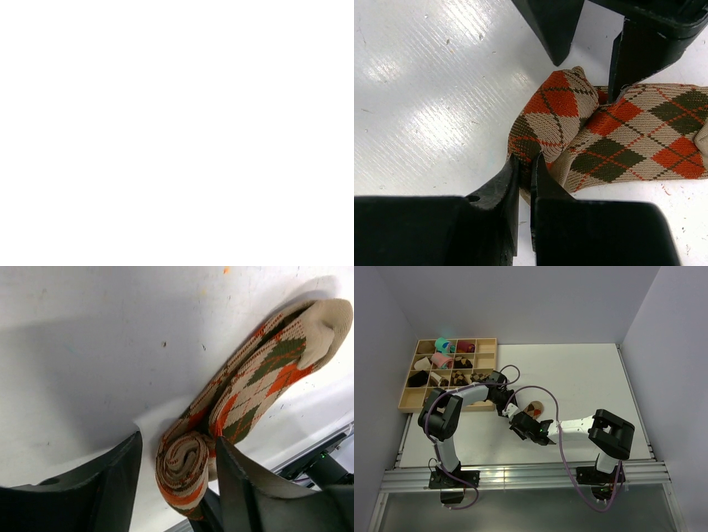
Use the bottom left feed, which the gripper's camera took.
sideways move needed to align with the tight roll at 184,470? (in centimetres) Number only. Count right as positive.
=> 0.3
